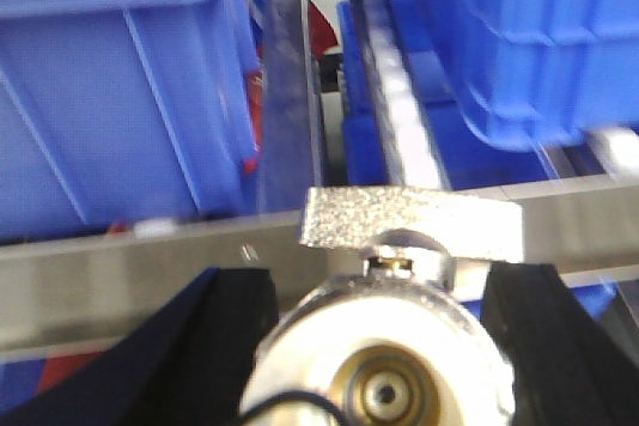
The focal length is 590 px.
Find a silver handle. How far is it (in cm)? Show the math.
Position in the image: (413, 221)
Endpoints: (305, 212), (522, 229)
Span in pixels = sqrt((522 - 305)^2 + (229 - 212)^2) = 218 px
True span ≈ 7.4 cm
Depth = focal length * true span / span in pixels = 590 * 7.4 / 218 = 20.0 cm
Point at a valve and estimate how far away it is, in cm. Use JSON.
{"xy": [359, 341], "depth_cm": 9.8}
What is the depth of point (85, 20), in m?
0.277
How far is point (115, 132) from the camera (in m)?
0.328
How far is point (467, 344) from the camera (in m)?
0.096
